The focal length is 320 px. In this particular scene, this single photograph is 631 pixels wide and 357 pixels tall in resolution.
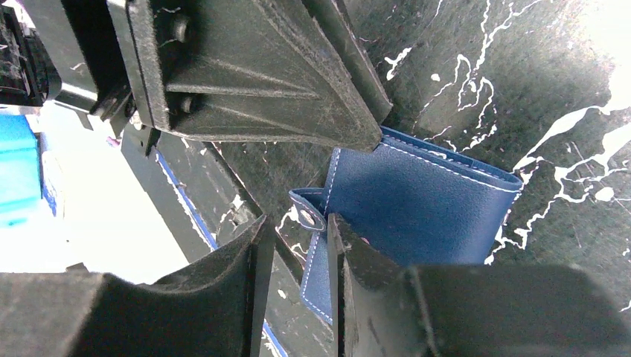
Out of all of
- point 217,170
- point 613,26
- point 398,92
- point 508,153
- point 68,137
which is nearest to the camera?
point 613,26

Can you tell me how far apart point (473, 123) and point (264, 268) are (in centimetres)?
10.1

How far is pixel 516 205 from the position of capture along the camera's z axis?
12.5 centimetres

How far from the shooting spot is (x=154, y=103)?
100mm

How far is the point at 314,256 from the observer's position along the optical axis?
0.554 ft

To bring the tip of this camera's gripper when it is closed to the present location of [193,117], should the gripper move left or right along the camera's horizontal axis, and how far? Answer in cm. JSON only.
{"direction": "left", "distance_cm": 3.6}

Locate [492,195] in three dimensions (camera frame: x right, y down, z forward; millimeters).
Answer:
(62, 5, 113)

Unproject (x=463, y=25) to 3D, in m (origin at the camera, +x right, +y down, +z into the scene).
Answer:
(0.057, -0.060, 0.123)

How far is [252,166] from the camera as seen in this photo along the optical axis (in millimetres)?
222

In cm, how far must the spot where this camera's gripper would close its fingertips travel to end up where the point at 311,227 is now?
1.8

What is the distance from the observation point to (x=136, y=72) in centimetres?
9.1

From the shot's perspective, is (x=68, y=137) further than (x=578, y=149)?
Yes

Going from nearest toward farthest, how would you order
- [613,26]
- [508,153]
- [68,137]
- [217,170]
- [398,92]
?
[613,26]
[508,153]
[398,92]
[217,170]
[68,137]

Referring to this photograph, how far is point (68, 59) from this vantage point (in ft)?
0.28

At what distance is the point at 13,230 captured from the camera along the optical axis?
0.68m

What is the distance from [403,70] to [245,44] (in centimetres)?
7.6

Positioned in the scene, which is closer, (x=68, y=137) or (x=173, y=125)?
(x=173, y=125)

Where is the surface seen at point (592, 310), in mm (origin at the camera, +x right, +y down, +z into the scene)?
(27, 13, 31)

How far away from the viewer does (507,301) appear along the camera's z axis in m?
0.03

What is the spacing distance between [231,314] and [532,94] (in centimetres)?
12.2

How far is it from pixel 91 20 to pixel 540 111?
14.2cm

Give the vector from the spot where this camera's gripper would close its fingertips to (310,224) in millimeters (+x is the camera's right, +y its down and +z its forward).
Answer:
(5, 4, 15)

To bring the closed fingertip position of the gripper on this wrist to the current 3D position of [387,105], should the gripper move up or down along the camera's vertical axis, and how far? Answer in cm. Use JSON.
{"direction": "up", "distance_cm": 4.9}

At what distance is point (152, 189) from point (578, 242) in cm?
34.4

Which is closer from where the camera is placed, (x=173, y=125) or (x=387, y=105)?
(x=173, y=125)

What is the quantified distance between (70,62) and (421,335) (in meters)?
0.10

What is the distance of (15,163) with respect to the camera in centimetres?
59.3
